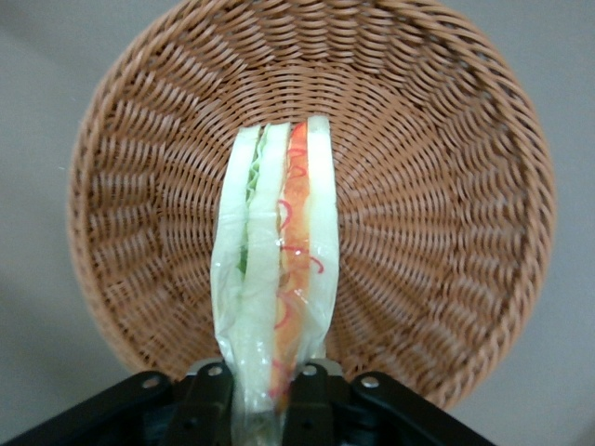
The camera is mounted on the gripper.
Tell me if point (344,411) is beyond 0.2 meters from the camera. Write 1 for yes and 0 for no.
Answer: 0
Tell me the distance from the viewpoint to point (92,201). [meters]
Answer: Looks like 0.227 meters.
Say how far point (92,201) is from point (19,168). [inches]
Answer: approx 4.1 inches
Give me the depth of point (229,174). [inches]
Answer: 6.6 inches from the camera.
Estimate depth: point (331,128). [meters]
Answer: About 0.246 meters from the camera.
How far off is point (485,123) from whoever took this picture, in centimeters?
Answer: I'd say 21.2 centimeters.
